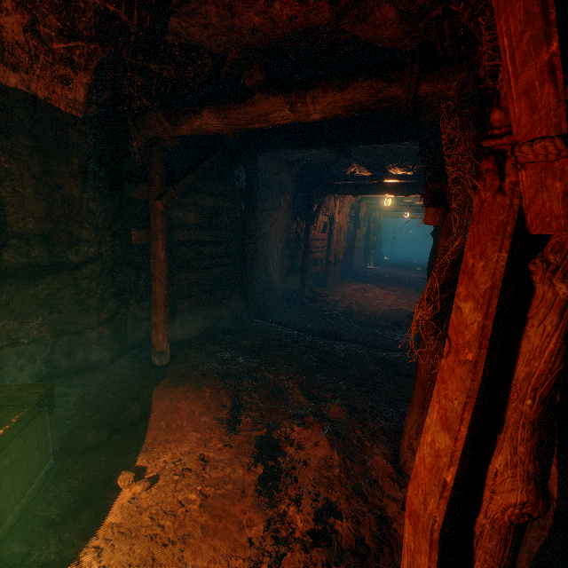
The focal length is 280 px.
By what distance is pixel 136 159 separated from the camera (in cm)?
427

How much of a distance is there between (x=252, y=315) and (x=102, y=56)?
215 inches

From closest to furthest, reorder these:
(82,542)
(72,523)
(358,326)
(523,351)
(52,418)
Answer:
(523,351)
(82,542)
(72,523)
(52,418)
(358,326)

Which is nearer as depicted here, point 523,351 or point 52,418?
point 523,351

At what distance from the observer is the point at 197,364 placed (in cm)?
501

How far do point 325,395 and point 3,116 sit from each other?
17.4ft

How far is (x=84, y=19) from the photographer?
266 cm

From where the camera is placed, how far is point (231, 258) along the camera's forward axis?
6.66 meters

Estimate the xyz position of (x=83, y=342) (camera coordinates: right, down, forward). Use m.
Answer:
(-3.25, 0.94, 4.61)

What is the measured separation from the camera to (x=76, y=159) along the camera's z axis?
352cm

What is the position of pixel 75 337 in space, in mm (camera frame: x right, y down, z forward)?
(-3323, 857, 4535)

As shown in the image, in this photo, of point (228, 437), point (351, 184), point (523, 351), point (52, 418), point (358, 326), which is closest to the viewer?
point (523, 351)

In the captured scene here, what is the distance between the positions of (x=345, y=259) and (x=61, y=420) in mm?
13631

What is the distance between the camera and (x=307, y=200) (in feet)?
32.2

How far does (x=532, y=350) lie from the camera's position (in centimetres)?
120

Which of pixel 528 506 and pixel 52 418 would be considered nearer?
pixel 528 506

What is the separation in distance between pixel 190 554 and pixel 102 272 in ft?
12.5

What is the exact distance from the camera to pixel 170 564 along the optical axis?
7.18 feet

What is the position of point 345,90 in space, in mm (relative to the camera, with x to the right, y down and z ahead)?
(565, -1776, 2602)

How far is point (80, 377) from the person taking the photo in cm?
452

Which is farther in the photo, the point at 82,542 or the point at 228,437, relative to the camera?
the point at 228,437

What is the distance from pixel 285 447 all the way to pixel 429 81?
12.7 ft

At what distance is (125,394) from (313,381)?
115 inches
